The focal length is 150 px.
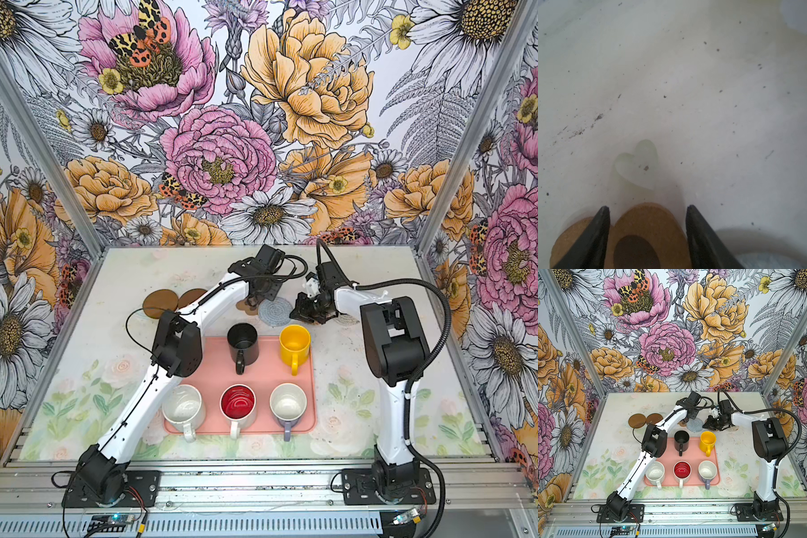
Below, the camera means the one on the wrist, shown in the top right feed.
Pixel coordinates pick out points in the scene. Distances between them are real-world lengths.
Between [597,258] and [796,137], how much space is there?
0.135 meters

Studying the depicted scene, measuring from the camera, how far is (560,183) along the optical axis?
108mm

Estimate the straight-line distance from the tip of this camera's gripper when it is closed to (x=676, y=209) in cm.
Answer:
2.2

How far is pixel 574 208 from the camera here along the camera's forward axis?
0.106 metres

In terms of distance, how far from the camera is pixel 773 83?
115mm

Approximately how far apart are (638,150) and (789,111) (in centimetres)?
10.5

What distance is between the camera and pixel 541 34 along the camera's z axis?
121mm

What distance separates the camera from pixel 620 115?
113 mm

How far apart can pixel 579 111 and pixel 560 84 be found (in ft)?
0.098

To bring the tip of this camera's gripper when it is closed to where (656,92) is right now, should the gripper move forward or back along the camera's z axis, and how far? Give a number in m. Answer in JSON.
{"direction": "forward", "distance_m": 0.021}

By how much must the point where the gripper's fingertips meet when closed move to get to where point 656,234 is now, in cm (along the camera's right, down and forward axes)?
(0.5, 1.3, 0.5)

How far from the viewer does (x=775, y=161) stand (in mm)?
110

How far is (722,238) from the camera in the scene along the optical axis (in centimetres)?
10.5

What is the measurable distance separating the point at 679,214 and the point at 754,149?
65 millimetres

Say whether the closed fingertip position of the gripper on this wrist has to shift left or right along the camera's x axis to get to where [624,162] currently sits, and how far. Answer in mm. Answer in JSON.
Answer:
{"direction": "left", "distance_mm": 20}

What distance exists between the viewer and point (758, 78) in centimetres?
11.6

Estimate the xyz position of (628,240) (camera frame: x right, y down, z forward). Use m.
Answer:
(-0.030, 0.066, 0.099)

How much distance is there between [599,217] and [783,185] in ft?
0.369

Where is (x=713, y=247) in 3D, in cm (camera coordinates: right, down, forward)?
(1.6, 4.4, 6.8)

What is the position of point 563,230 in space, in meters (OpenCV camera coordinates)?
(-0.083, 0.068, 0.105)

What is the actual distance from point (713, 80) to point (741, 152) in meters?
0.051

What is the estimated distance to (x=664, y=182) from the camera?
0.357ft
